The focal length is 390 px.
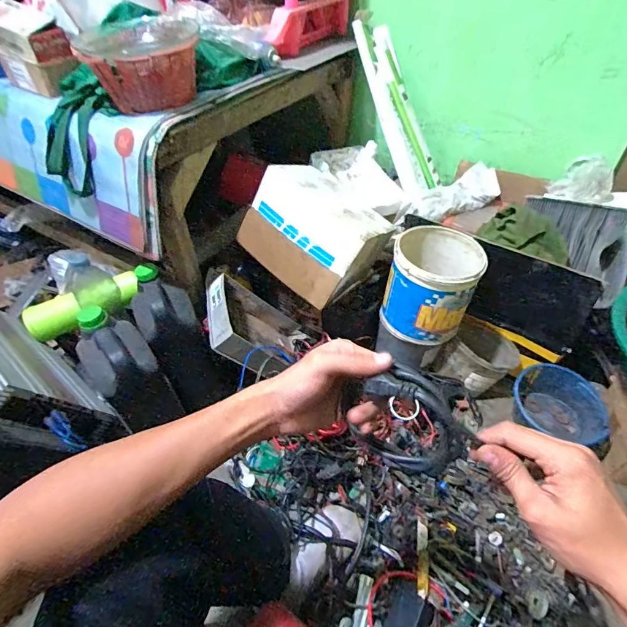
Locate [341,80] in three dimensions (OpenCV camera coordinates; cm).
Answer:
(7.5, -62.7, 104.0)

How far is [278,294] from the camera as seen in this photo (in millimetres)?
1056

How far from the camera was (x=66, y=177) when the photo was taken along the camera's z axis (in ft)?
2.509

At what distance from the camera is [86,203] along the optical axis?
2.606ft

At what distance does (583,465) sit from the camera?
26.8 cm

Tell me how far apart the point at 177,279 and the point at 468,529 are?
0.797 m

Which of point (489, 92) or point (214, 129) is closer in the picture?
point (214, 129)

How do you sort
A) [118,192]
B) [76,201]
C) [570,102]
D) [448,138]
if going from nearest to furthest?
[118,192] → [76,201] → [570,102] → [448,138]

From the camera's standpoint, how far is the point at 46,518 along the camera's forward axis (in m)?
0.281

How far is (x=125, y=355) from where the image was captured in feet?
2.310

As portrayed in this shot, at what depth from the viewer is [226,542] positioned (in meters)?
0.518

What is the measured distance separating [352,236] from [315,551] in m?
0.571

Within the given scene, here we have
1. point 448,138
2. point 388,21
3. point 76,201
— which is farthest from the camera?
point 448,138

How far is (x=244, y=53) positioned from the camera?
781 mm

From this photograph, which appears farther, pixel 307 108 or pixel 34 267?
pixel 34 267

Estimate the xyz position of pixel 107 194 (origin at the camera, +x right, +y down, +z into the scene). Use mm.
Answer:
(-394, -228, 740)

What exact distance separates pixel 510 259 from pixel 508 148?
38.7 cm

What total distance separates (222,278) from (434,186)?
0.635m

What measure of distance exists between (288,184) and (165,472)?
2.088ft

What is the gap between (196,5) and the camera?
767mm

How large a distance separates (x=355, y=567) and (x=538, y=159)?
40.01 inches

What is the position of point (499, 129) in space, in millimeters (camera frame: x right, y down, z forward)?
(481, -477, 1009)

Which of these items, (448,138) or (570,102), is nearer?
(570,102)
